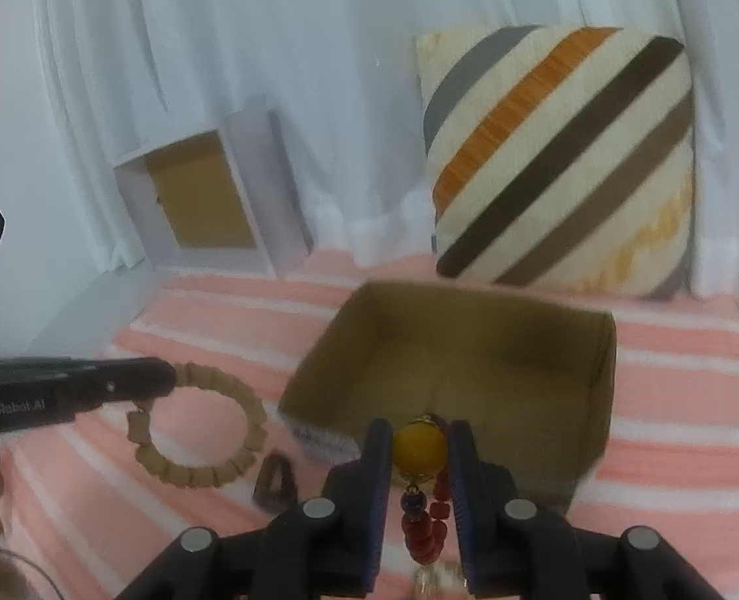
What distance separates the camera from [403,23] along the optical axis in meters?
0.486

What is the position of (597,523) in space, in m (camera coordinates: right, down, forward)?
(0.191, 0.192, 0.265)

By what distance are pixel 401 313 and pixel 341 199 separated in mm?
263

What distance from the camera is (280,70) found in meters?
0.591

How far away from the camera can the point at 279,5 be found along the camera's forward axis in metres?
0.509

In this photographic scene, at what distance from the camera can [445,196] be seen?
21.77 inches

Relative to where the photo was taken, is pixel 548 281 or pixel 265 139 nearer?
pixel 548 281

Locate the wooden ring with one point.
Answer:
(201, 428)

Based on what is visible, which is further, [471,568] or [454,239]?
[454,239]

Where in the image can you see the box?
[594,394]

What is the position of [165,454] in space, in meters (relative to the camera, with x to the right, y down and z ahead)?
(-0.268, 0.191, 0.443)

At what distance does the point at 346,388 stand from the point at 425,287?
0.148 m

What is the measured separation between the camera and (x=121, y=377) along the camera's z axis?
6.02 inches

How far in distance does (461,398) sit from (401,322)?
4.83 inches

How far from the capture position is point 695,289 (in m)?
0.437

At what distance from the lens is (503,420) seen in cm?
38.2

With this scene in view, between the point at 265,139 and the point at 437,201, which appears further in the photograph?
the point at 265,139

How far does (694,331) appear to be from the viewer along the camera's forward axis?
402 mm

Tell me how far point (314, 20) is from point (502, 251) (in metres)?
0.452
